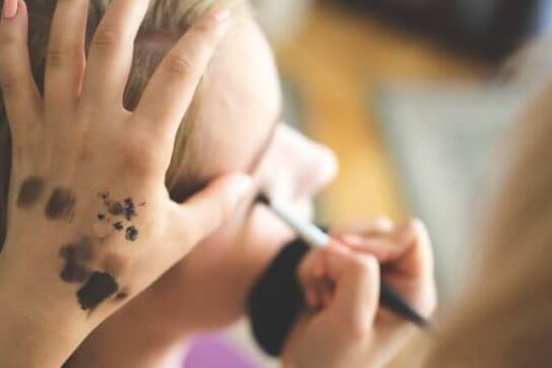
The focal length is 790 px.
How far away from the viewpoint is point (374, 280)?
69 centimetres

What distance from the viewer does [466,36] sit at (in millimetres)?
2674

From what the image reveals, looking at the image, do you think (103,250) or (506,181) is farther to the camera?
(103,250)

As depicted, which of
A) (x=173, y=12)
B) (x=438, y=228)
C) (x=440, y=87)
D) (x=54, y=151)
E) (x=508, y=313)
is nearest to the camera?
(x=508, y=313)

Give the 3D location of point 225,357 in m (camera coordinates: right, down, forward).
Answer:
(-0.06, 0.22, 1.00)

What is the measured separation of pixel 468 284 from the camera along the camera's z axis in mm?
432

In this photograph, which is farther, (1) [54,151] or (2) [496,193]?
(1) [54,151]

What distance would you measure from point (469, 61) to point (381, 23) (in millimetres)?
339

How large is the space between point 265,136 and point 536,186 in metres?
0.32

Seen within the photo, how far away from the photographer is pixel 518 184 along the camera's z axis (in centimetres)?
40

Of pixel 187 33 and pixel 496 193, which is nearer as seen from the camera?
pixel 496 193

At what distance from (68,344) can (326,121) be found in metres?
1.81

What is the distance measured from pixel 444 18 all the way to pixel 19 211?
2.35 meters

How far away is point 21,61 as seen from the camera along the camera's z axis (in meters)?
0.55

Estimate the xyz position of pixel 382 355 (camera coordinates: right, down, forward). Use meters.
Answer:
(0.10, 0.16, 0.74)

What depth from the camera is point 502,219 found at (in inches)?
16.1

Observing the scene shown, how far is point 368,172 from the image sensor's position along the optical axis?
7.09ft

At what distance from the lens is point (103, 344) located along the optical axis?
2.36 ft

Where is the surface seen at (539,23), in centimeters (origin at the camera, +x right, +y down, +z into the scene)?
(83, -51, 257)

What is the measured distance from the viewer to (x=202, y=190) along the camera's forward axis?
0.62 meters

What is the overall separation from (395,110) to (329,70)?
0.27 metres

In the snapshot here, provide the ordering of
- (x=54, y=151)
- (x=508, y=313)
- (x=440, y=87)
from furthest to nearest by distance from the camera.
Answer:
(x=440, y=87) → (x=54, y=151) → (x=508, y=313)

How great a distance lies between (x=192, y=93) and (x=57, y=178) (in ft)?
0.36
